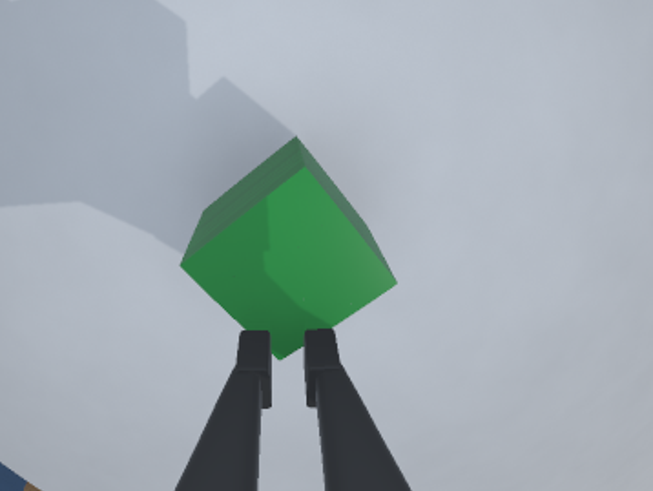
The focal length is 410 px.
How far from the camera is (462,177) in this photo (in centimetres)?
15.0

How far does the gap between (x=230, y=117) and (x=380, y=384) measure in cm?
13.7

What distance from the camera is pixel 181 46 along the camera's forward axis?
11.8cm

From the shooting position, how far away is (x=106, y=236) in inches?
5.63

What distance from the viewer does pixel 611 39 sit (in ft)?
0.431

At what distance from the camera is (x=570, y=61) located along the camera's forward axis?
0.134 m

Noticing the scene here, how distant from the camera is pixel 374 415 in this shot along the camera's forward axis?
200 millimetres

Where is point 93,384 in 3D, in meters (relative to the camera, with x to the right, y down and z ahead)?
(-0.113, 0.070, 0.174)

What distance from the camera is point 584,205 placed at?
6.41 inches

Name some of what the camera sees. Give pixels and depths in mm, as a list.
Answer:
- block (287, 250): 107 mm

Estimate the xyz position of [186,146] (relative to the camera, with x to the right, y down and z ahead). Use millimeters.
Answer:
(-48, -34, 133)

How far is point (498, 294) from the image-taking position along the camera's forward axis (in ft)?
0.578
